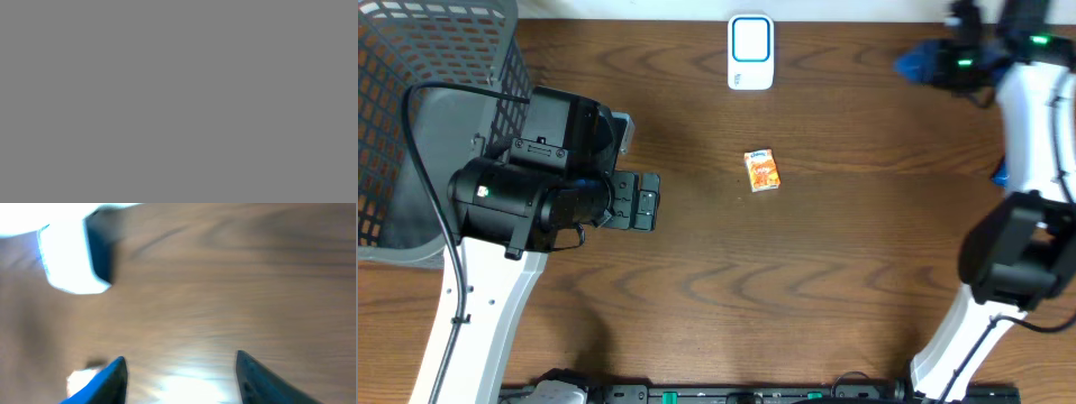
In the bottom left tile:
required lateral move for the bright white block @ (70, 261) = left
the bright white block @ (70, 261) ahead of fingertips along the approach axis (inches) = 9
